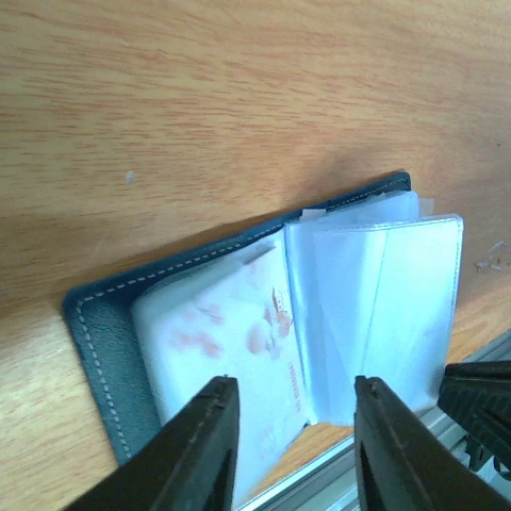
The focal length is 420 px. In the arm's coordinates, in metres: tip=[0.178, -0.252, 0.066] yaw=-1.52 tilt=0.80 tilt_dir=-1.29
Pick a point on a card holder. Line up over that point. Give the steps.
Card holder: pixel (96, 308)
Where the gripper would land: (191, 331)
Gap right in the image ≈ -0.023 m
Gap up in the image ≈ 0.012 m
Image right, in the arm's axes = (cos(yaw), sin(yaw)) = (cos(-1.52), sin(-1.52)) = (0.051, -0.999)
Image up, in the arm's axes = (-sin(yaw), cos(yaw)) = (0.999, 0.051)
Move = gap right · image right + gap up · image up = -0.023 · (0.051, -0.999) + 0.012 · (0.999, 0.051) = (0.011, 0.024) m
Goal = tip + move = (0.178, -0.252) + (0.011, 0.024) = (0.189, -0.228) m
Distance to move = √(0.011² + 0.024²) = 0.026 m
Lined up to begin with (within 0.02 m)? 0.026 ≥ 0.02, so no
